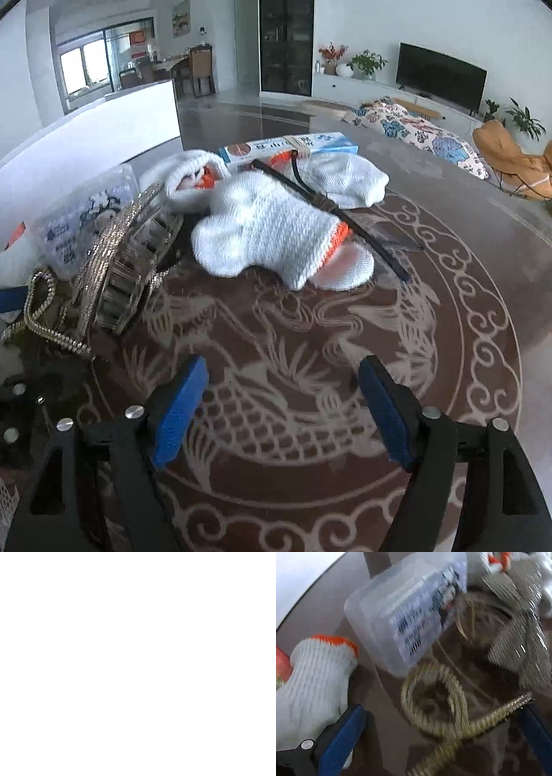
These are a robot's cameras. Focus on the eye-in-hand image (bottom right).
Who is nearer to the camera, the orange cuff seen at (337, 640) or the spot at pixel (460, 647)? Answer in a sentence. The nearer to the camera, of the orange cuff seen at (337, 640) and the spot at pixel (460, 647), is the orange cuff seen at (337, 640).
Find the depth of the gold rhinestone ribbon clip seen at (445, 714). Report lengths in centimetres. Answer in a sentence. The depth of the gold rhinestone ribbon clip seen at (445, 714) is 11.6 cm.
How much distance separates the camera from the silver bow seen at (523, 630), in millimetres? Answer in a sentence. The silver bow seen at (523, 630) lies at roughly 89 mm from the camera.
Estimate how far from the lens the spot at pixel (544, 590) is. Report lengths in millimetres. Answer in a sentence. The camera sees the spot at pixel (544, 590) at a depth of 114 mm.
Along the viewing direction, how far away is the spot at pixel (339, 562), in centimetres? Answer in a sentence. The camera sees the spot at pixel (339, 562) at a depth of 25.2 cm.
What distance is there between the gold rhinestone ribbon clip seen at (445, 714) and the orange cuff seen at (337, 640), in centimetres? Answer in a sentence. Taking depth into account, the gold rhinestone ribbon clip seen at (445, 714) and the orange cuff seen at (337, 640) are 8.5 cm apart.
